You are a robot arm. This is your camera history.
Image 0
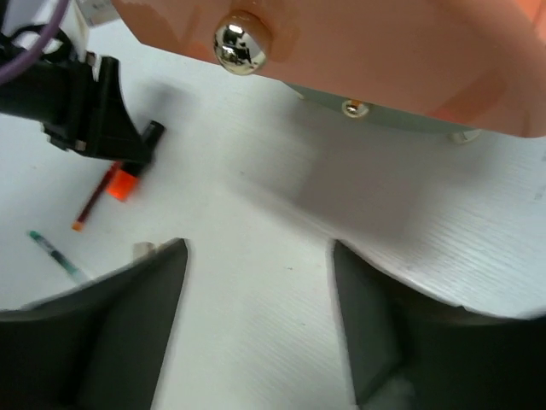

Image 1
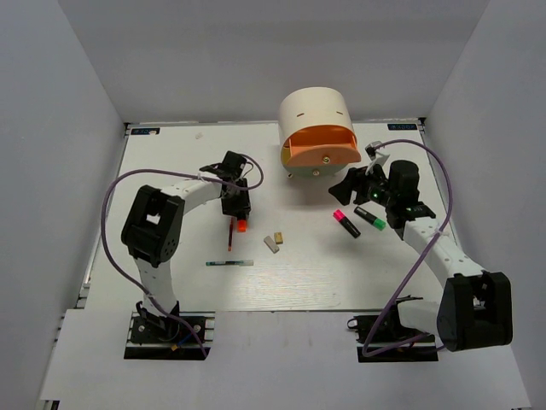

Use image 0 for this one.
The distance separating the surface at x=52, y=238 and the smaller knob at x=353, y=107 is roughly 41.3 centimeters.
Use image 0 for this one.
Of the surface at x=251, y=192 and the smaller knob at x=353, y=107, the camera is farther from the surface at x=251, y=192.
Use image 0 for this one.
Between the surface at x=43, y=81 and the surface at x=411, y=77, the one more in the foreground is the surface at x=411, y=77.
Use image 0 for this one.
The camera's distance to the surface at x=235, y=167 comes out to 36.3 centimeters.
